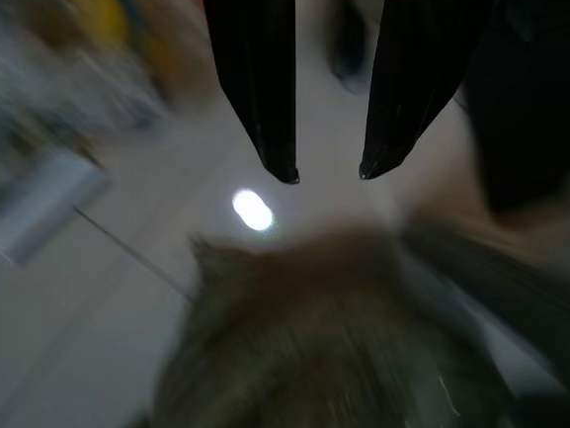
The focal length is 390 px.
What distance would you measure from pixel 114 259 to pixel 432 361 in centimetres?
57.1

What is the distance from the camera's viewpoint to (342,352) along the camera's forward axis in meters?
0.374

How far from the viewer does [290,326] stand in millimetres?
407

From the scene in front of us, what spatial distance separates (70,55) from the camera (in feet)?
1.204

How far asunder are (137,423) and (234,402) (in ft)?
1.962

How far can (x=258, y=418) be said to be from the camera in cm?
32.4

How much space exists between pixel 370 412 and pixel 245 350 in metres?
0.137

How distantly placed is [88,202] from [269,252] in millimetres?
331

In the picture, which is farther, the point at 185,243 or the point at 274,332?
the point at 185,243

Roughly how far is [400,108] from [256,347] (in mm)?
355

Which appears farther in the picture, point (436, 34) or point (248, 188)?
point (248, 188)

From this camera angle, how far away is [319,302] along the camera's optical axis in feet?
1.402

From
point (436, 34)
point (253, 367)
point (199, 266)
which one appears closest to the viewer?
point (436, 34)

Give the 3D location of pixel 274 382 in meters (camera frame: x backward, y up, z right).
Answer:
(-0.355, -0.154, -0.010)

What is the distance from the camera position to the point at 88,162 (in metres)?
0.658

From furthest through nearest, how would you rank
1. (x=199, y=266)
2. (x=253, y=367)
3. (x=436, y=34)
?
(x=199, y=266) > (x=253, y=367) > (x=436, y=34)

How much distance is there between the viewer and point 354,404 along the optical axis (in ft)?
1.083

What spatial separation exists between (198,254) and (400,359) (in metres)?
0.419

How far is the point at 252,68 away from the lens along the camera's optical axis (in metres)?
0.076

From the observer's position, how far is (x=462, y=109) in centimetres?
70.6

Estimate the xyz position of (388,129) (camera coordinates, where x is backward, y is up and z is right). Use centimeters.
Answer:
(-8.8, 1.9, 2.4)

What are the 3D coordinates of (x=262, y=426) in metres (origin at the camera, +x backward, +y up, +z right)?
(-0.316, -0.174, -0.018)

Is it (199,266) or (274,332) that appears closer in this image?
(274,332)
